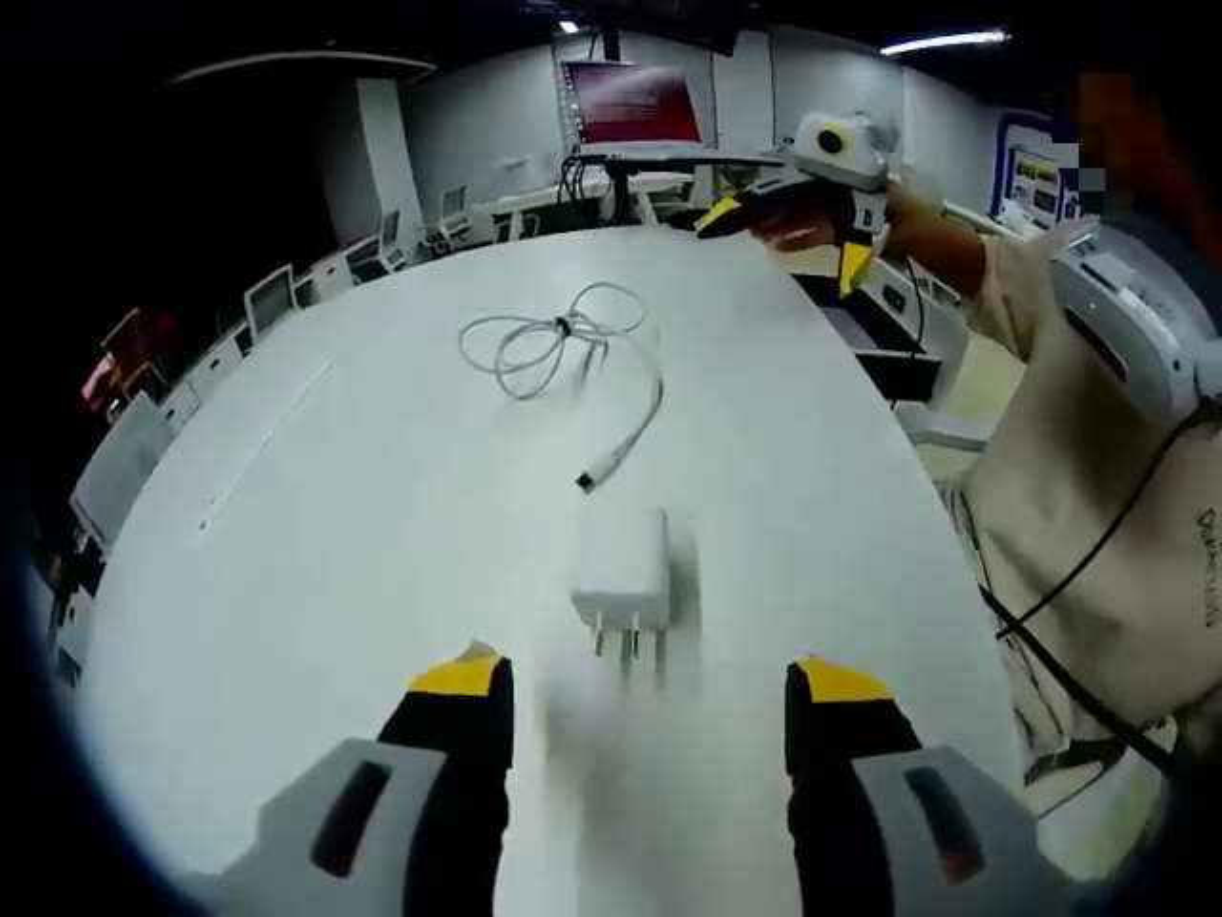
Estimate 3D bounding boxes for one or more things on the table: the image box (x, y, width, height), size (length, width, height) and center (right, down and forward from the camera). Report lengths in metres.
white power adapter: [571, 501, 99, 154]; [0.048, 0.032, 0.034]; [0.006, 0.049, 0.150] m

